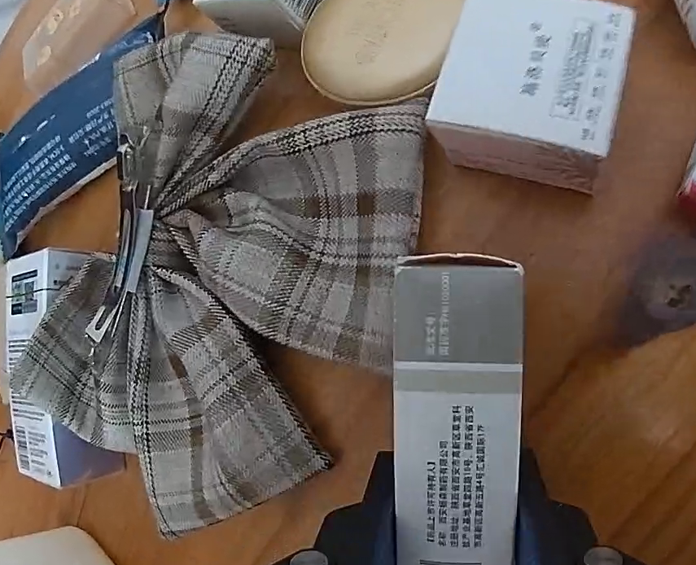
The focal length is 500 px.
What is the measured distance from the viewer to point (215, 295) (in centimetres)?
15.2

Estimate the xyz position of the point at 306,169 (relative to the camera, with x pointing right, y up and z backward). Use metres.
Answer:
(-0.013, 0.033, -0.145)

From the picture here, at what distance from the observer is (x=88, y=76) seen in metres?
0.18

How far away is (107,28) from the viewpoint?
0.21 m

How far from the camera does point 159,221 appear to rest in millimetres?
161

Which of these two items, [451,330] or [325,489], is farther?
[325,489]

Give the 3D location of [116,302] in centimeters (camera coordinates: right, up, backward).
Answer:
(-8.2, -0.6, -16.1)

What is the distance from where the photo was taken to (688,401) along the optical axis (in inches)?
4.49

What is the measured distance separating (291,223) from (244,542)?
11.7cm

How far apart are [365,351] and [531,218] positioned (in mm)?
60

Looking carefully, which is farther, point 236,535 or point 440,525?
point 236,535

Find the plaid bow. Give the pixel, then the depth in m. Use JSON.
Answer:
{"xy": [222, 283], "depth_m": 0.147}

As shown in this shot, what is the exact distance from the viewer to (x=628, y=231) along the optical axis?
0.12 metres

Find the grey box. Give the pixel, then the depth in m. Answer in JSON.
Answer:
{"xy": [456, 454], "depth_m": 0.090}

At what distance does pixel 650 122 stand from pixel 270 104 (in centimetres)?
12.4

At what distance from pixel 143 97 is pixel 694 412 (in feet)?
0.69

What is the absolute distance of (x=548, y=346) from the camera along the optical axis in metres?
0.13

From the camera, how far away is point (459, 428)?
9.0cm

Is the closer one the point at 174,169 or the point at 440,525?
the point at 440,525
